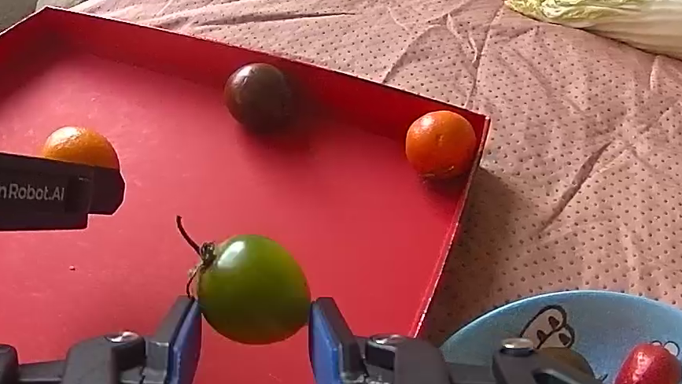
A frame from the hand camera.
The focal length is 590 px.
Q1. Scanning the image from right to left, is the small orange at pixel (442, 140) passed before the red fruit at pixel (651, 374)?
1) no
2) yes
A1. 1

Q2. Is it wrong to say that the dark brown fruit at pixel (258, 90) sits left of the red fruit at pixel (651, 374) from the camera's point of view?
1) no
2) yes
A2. 1

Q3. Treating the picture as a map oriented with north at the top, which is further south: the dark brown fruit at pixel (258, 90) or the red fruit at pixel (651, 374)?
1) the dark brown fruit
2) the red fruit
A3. 2

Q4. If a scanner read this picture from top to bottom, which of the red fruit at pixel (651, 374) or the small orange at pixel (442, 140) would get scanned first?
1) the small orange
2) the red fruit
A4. 1

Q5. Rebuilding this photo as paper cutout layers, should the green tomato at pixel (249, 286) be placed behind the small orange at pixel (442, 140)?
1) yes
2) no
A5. 2

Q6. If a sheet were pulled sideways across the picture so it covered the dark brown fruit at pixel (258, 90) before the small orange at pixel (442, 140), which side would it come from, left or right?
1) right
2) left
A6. 2

